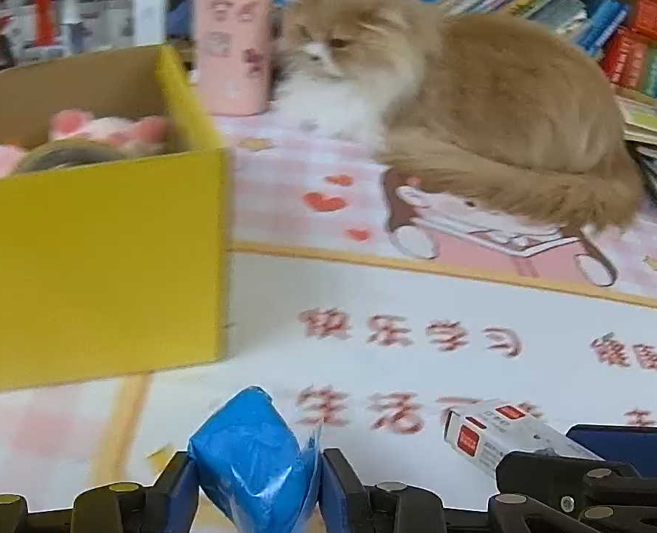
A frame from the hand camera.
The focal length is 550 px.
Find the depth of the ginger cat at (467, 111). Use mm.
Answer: Approx. 511 mm
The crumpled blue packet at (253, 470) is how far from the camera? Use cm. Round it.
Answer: Approx. 13 cm
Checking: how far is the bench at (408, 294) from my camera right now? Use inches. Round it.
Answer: Approx. 14 in
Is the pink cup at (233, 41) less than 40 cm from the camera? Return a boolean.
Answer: False
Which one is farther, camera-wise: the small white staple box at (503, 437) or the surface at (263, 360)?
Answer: The surface at (263, 360)
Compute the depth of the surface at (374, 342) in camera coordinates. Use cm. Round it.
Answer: Approx. 31 cm
